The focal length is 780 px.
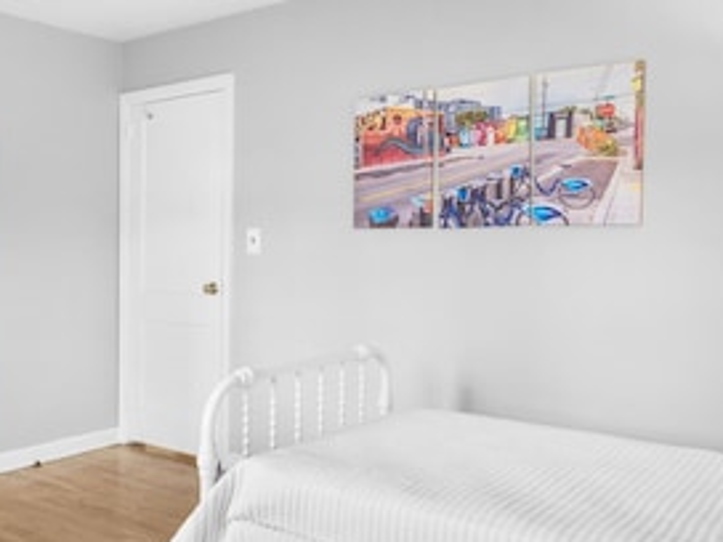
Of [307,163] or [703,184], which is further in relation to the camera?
[307,163]

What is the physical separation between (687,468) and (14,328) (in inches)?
125

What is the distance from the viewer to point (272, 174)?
3.81 metres

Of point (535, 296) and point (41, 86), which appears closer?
point (535, 296)

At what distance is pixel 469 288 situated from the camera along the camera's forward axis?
128 inches

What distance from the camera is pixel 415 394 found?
133 inches

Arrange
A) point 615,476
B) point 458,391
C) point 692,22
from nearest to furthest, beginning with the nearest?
point 615,476 < point 692,22 < point 458,391

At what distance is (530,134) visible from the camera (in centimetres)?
306

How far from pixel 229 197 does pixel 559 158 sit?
1703 mm

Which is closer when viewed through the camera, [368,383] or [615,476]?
[615,476]

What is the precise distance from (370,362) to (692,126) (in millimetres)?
1570

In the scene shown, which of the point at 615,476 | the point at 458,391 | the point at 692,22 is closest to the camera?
the point at 615,476

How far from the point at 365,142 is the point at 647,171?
3.92 ft

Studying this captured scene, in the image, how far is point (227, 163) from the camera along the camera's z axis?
396 cm

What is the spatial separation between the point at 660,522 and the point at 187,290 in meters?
2.90

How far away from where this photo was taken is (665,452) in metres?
2.48

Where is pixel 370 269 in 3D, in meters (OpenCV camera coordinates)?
(0.03, -0.01, 3.50)

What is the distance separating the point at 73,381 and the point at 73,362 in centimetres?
10

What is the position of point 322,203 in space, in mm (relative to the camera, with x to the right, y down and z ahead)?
(-196, -322, 3642)

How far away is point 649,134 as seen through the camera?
2837 mm

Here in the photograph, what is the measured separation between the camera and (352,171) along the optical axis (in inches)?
139

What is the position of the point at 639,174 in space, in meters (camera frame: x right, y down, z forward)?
(0.96, -0.35, 2.86)

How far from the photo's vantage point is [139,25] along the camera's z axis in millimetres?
4077
